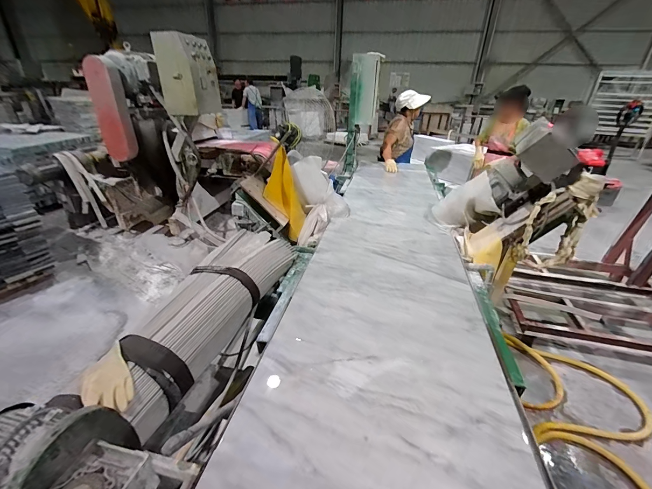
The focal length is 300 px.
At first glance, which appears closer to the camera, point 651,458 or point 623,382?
point 651,458

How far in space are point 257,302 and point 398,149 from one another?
6.366ft

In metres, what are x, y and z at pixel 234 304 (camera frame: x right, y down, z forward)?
(-0.312, 0.205, 1.035)

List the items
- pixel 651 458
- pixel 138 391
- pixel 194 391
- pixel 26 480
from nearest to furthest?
pixel 26 480 < pixel 138 391 < pixel 194 391 < pixel 651 458

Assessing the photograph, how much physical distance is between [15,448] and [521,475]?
33.50 inches

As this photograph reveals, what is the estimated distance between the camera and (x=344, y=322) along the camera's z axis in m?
0.905

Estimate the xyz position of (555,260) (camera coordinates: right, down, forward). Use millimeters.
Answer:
(969, 67, 1280)

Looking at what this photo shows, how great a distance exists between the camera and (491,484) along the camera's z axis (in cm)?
53.7

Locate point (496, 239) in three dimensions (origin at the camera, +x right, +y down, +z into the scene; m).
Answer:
(0.719, -0.019, 1.280)

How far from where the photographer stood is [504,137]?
246.0 centimetres

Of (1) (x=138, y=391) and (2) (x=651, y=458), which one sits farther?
(2) (x=651, y=458)

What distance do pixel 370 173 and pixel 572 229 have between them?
1.369m

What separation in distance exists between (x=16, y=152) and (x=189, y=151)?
3.052 feet

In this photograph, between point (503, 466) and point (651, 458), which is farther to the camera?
point (651, 458)

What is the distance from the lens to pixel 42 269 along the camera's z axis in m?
1.595

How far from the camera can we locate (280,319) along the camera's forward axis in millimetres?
907

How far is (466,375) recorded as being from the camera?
734mm

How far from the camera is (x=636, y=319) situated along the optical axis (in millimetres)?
1876

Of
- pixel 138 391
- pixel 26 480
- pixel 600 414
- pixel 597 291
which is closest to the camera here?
pixel 26 480

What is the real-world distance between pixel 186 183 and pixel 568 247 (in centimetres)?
236.4

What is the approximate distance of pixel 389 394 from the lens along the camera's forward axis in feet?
2.285

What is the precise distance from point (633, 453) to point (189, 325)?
6.217 feet

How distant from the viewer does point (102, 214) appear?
6.957ft
